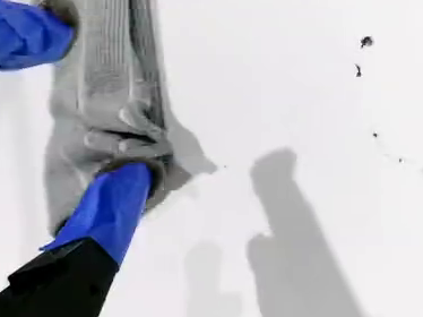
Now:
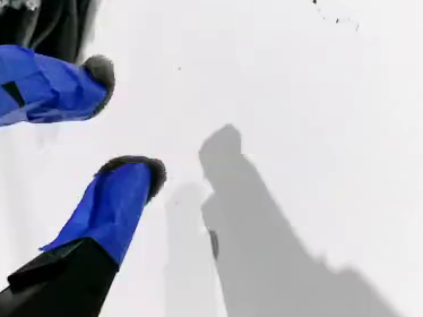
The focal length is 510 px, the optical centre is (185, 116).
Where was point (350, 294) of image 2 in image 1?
out of view
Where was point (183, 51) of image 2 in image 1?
[230, 152]
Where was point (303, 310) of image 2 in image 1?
out of view
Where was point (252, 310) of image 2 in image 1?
out of view
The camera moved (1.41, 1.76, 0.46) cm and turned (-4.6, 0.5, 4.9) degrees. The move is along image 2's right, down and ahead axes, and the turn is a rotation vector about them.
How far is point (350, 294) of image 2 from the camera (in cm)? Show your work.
In image 1: out of view, so can't triangulate
Estimated depth ≈ 10.4 cm
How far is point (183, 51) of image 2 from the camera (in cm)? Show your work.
In image 1: (230, 152)
Lens distortion: small
Without the rotation = (230, 152) rotated by (4.6, -0.5, -4.9) degrees = (227, 107)
Parallax in y = 107 - 51 = 56 px
Pixels from centre = 107 - 116 = -9 px
Depth = (focal length * move down - pixels from centre * move ahead) / parallax = (510 * 1.76 - (-9) * 0.46) / 56 = (897.6 - (-4.14)) / 56 = 901.74 / 56 = 16.1 cm
